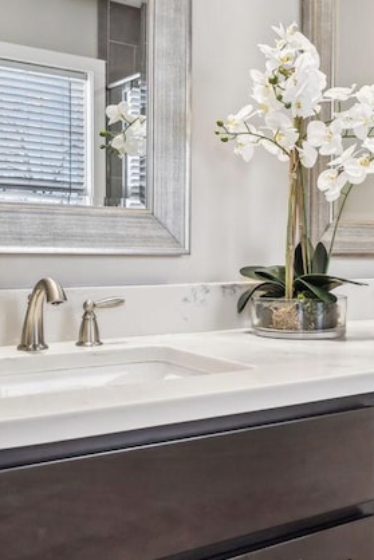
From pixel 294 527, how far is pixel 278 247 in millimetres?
812

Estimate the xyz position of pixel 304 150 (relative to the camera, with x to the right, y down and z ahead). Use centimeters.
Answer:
(24, -26, 152)

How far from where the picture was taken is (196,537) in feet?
3.05

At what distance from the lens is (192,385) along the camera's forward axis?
994mm

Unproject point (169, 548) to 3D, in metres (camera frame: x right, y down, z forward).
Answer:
(-0.02, 0.31, 0.91)

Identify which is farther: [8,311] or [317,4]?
[317,4]

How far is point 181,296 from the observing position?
5.07 ft

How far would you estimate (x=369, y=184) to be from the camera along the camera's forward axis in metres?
1.87

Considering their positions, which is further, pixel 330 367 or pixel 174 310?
pixel 174 310

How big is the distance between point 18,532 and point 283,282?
0.87 meters

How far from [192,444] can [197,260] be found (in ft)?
2.40

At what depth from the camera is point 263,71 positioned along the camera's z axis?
1.68 metres

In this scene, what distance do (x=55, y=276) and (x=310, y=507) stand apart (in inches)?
25.9

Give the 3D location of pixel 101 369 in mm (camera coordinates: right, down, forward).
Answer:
(-142, 148, 1300)

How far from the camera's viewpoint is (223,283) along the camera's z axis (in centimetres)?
162

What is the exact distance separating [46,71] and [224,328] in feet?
2.04

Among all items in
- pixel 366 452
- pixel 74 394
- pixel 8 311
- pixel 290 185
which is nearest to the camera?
pixel 74 394

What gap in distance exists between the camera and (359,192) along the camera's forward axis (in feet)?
6.08

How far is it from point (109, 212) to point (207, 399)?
0.64m

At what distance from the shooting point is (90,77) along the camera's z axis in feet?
4.78

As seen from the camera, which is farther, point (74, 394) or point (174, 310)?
point (174, 310)

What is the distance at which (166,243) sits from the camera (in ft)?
5.08

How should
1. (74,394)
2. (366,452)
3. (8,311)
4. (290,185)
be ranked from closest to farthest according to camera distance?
(74,394), (366,452), (8,311), (290,185)
